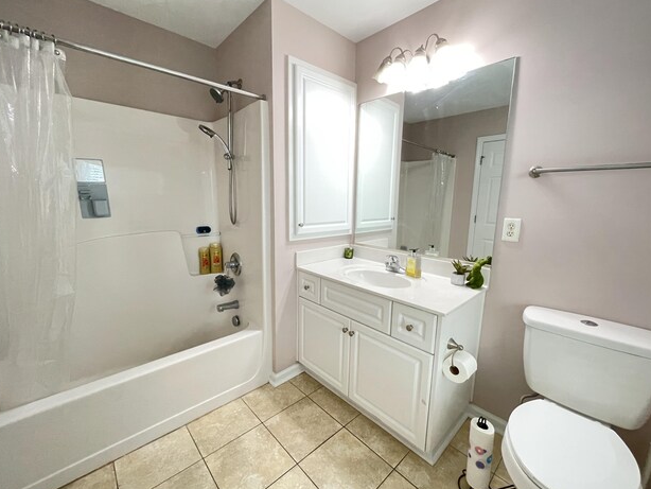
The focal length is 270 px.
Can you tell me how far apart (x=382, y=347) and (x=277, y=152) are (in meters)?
1.24

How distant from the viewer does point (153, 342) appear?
183 cm

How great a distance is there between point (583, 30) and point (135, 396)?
8.41ft

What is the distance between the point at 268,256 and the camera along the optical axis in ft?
5.65

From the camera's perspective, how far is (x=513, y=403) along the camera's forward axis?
4.70 feet

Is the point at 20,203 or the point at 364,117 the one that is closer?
the point at 20,203

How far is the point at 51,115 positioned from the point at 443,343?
6.10ft

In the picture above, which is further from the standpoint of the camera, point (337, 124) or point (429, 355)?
point (337, 124)

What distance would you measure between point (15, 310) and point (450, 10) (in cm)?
248

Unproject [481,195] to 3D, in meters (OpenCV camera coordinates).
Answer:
(0.84, -0.26, 1.46)

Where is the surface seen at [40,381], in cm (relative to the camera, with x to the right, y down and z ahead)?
(-123, 59, 115)

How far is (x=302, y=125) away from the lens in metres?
1.68

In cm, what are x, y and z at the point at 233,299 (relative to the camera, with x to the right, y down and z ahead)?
(-70, 42, 206)

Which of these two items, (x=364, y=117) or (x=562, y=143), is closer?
(x=562, y=143)

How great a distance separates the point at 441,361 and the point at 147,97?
240 centimetres

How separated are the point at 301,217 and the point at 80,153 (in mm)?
1359

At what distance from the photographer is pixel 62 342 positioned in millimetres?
1181

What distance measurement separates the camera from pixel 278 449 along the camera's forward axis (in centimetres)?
137

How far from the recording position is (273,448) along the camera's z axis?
4.50 feet

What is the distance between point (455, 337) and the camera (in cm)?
127

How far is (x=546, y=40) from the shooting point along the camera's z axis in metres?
1.21
